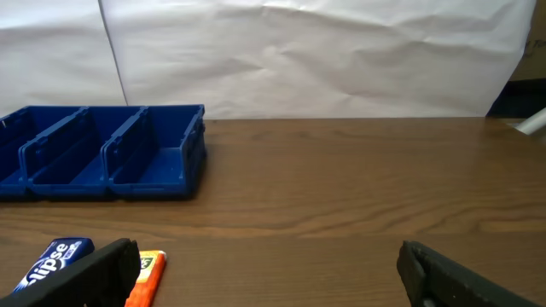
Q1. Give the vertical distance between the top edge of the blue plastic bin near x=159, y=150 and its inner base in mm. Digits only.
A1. 78

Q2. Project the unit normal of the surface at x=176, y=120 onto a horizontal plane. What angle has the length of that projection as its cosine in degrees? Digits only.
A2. 2

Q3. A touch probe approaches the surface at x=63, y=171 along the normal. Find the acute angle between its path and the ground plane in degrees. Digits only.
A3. 3

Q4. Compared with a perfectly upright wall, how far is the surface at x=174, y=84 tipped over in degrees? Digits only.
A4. 1

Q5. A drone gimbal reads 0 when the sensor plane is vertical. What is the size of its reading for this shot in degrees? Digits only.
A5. 30

